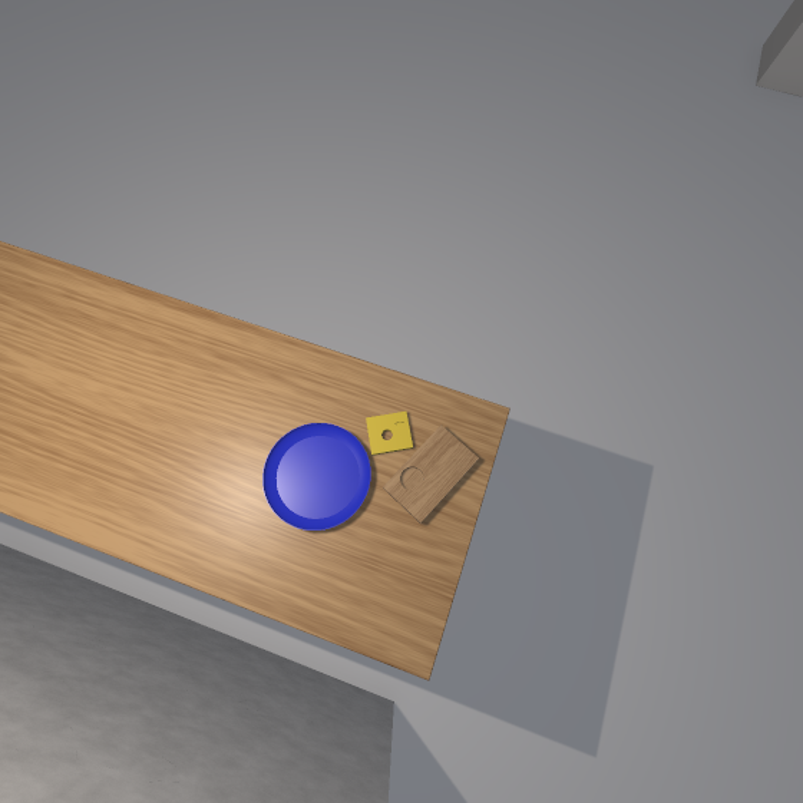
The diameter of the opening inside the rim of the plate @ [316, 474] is 203mm.
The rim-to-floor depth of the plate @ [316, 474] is 16mm.
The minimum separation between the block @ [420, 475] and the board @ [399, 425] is 10mm.
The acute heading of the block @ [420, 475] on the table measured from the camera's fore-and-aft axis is 43 deg.
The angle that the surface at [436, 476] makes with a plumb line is 90 deg.
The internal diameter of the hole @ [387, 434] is 22mm.
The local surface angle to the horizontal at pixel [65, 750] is 90 deg.
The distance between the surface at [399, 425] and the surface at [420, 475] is 108mm.
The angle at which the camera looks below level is 72 deg.
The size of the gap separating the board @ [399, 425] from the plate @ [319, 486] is 11mm.
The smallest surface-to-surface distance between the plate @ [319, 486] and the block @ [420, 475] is 25mm.
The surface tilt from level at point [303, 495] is 0 deg.
